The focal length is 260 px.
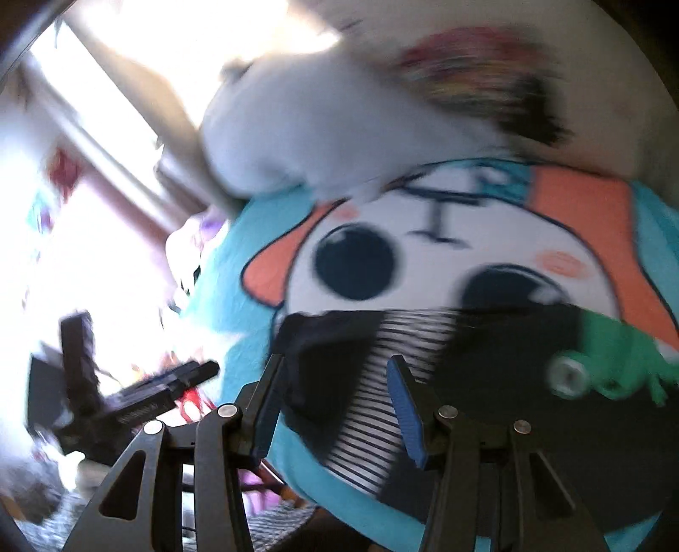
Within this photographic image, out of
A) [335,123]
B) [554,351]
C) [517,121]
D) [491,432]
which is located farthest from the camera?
[335,123]

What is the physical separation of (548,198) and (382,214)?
18.9 cm

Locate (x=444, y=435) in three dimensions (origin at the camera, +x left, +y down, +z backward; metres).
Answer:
(-0.034, 0.044, -0.067)

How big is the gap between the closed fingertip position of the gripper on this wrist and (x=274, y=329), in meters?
0.16

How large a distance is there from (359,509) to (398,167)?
332 millimetres

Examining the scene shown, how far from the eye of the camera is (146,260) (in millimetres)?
1298

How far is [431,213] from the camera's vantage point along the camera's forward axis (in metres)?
0.25

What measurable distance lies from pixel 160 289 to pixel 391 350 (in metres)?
1.74

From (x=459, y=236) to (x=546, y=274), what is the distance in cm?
9.2

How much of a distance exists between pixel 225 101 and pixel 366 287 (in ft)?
1.12

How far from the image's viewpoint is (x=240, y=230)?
1.382 ft

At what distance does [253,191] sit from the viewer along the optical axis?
15.42 inches

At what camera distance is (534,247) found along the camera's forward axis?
18.0 cm

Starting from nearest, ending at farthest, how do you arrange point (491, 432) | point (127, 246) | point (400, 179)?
point (491, 432), point (400, 179), point (127, 246)

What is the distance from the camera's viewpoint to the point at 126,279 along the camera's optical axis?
4.087 feet

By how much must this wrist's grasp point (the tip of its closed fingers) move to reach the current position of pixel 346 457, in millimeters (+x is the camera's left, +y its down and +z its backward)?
(-6, 76, -22)

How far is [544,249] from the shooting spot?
0.568 feet

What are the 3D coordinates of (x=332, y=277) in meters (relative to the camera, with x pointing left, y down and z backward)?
(0.003, -0.016, -0.276)

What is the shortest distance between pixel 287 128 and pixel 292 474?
1.178ft

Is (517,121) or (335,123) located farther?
(335,123)

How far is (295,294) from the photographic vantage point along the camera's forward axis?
0.29m

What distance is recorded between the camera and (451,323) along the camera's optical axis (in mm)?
176

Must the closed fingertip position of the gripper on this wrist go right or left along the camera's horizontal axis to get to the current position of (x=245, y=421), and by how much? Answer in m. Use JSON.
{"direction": "left", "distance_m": 0.031}

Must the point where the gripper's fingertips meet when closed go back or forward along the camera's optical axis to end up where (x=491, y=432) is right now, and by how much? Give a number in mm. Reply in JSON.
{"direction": "back", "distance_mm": 65}

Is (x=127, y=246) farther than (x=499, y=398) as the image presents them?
Yes

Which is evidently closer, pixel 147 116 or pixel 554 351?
pixel 554 351

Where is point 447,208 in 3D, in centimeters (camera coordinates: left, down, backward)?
(-11.7, -8.7, -24.5)
